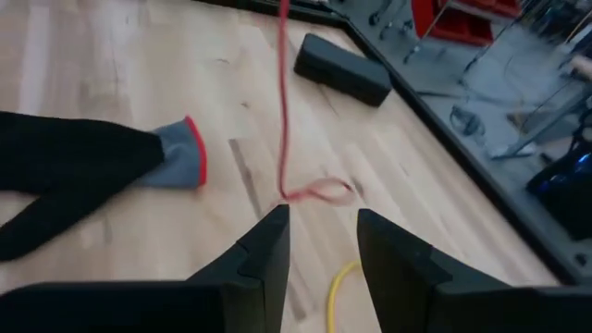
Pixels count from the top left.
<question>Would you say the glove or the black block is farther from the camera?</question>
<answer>the black block</answer>
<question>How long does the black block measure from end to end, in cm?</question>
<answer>about 15.2 centimetres</answer>
